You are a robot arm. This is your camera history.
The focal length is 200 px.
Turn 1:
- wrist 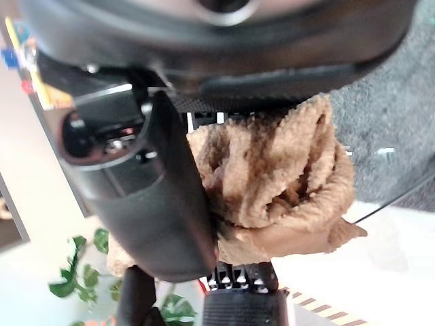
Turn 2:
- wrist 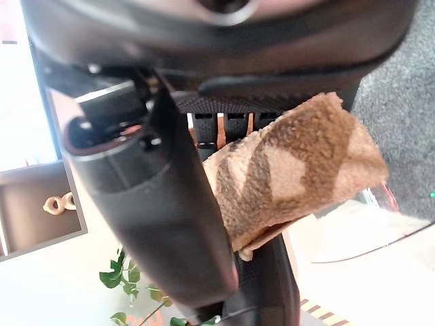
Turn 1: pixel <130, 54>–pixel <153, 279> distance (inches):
6.2
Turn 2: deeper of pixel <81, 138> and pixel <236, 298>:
pixel <236, 298>
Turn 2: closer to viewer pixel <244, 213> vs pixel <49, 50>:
pixel <49, 50>
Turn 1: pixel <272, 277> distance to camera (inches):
6.9
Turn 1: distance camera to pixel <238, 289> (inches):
7.2
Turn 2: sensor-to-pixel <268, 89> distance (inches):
2.2
